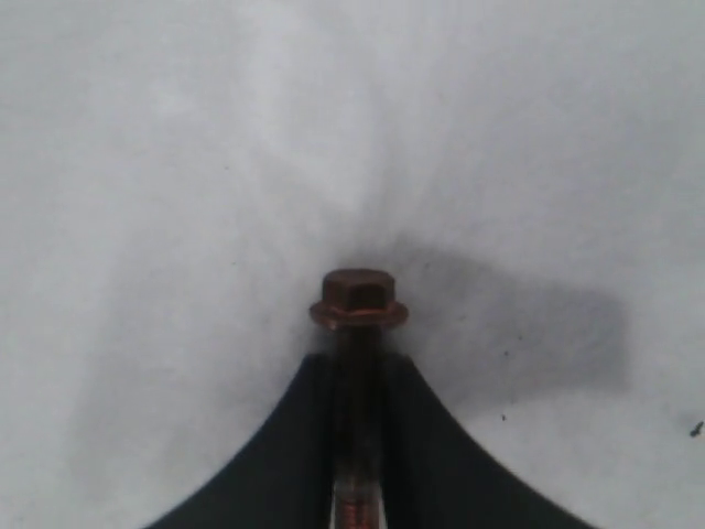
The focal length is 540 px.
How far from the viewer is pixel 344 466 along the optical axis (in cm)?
11.1

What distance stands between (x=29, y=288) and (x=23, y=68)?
0.053 meters

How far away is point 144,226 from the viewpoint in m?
0.133

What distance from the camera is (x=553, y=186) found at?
0.133m

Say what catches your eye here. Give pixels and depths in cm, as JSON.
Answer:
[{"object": "tabletop", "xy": [166, 166], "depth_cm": 13.2}]

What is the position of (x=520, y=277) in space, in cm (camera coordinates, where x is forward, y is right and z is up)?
(13.4, 4.1, -0.9)

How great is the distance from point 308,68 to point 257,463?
0.091m

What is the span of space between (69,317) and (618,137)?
0.460 feet

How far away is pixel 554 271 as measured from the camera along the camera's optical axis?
134 millimetres

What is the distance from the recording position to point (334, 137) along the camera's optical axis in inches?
5.20

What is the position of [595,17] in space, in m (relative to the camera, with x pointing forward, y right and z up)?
(0.130, 0.057, 0.053)

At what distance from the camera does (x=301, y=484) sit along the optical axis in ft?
0.228

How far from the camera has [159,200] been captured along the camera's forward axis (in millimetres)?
133

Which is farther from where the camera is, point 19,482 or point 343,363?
point 19,482

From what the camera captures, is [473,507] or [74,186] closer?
[473,507]

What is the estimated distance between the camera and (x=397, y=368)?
106mm
